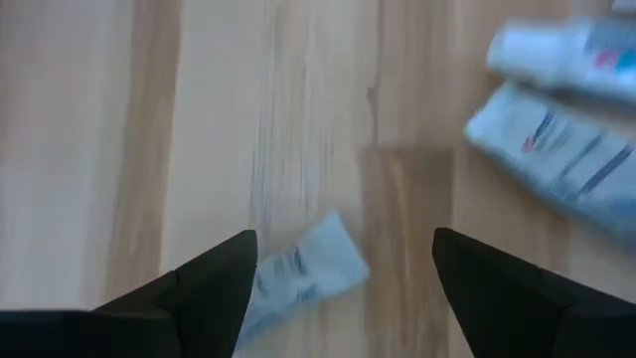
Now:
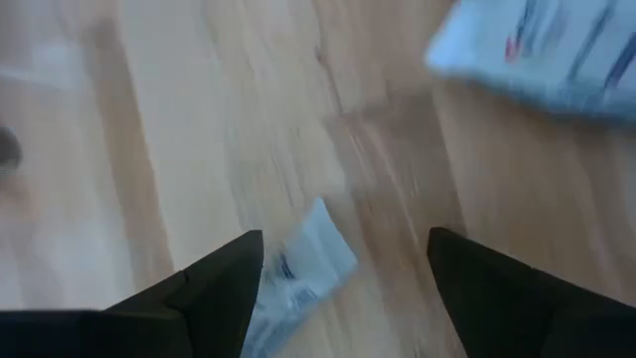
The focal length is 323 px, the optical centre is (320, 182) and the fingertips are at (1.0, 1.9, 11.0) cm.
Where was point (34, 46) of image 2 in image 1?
out of view
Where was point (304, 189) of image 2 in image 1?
[322, 200]
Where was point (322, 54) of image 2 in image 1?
[373, 92]
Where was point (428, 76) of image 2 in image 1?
[459, 139]
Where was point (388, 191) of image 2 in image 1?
[396, 220]
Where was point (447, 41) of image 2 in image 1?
[484, 120]
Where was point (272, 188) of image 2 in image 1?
[292, 192]
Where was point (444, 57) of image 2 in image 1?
[479, 131]
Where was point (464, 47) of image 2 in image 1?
[495, 129]
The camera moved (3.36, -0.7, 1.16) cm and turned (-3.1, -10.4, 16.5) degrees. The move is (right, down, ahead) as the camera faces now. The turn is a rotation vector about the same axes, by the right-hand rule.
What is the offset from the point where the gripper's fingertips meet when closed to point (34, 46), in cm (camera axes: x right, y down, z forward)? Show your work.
In image 1: out of view, so can't triangulate
Estimated depth ≈ 18.7 cm
Right of the camera ≈ -16.8 cm
Down from the camera ≈ -8.0 cm
Offset = (right, down, depth) − fingertips = (-16.8, -8.0, 18.7) − (1.0, 1.9, 11.0) = (-17.8, -9.9, 7.7) cm
Between the fingers? no
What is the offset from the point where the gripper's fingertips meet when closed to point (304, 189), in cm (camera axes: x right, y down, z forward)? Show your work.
In image 1: (322, 200)
Lens distortion: small
With the camera's turn undone = (322, 200) rotated by (3.1, 10.4, -16.5) degrees = (383, 173)
Parallax in x = 383 − 304 = 79 px
Pixels from centre = 383 − 320 = 63 px
Depth = (focal length × move right − pixels from centre × move ahead) / parallax = (323 × 3.36 − 63 × 1.16) / 79 = (1085.28 − 73.08) / 79 = 1012.2 / 79 = 12.8 cm
Right of the camera = (x − centre x) × depth / focal length = (304 − 320) × 12.8 / 323 = -0.6 cm
Down from the camera = (y − centre y) × depth / focal length = (189 − 182) × 12.8 / 323 = 0.3 cm
Offset = (right, down, depth) − fingertips = (-0.6, 0.3, 12.8) − (1.0, 1.9, 11.0) = (-1.6, -1.6, 1.8) cm
Between the fingers? no
